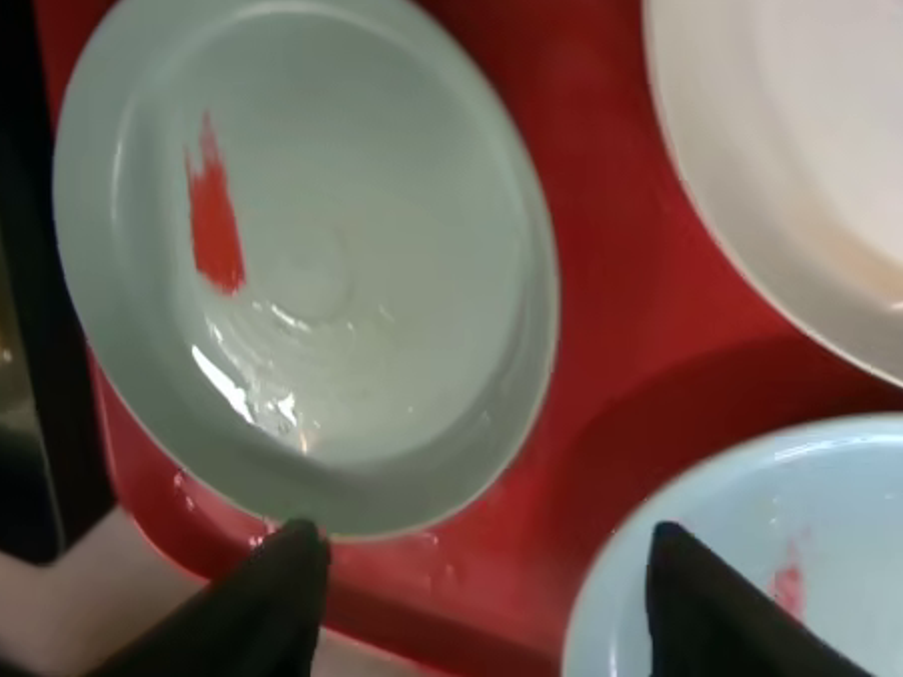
hey, is the bare tray at pixel x=649, y=375 to the right of the gripper right now? Answer yes or no. Yes
To put the mint plate at pixel x=327, y=237 where the white plate at pixel x=887, y=157 is, should it go right or left in the photo? Right
Would going 45 mm forward take the gripper's fingertips beyond the bare tray at pixel x=649, y=375? Answer yes or no. No
With respect to the white plate at pixel x=887, y=157, where is the mint plate at pixel x=327, y=237 in depth from the camera: closer or farther? Farther
In image coordinates, must the white plate at pixel x=887, y=157 move up or down to reach the bare tray at pixel x=649, y=375? Down
Which vertical direction in the frame gets the bare tray at pixel x=649, y=375 over to the mint plate at pixel x=327, y=237? Up
